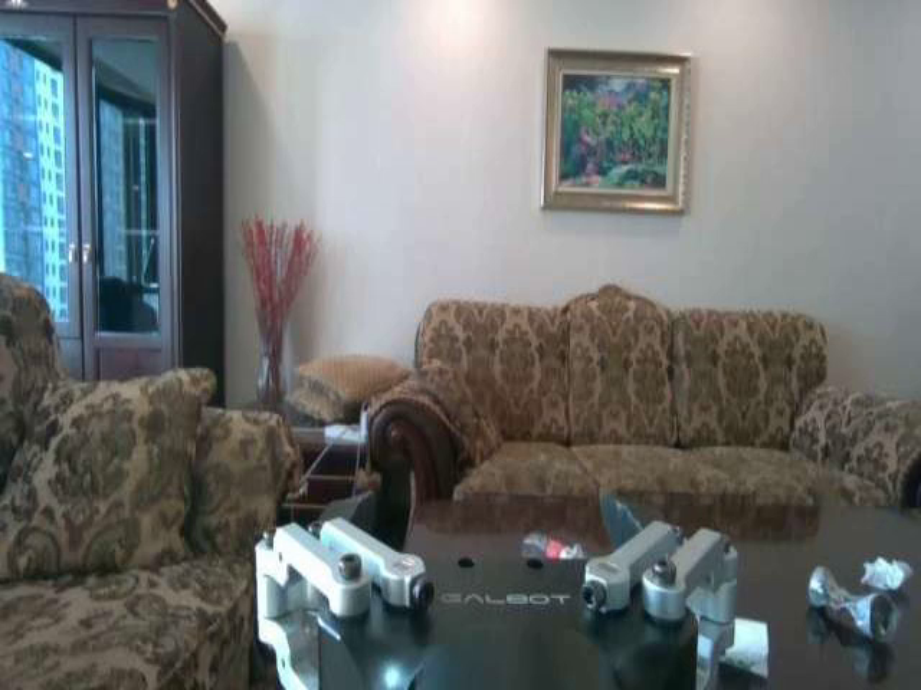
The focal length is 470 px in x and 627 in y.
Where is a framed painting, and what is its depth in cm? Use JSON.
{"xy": [615, 130], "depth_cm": 264.4}
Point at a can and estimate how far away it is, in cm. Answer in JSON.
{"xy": [848, 605], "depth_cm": 80.4}
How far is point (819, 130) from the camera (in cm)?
264.1
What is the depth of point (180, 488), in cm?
115.4
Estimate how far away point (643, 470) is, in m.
1.81
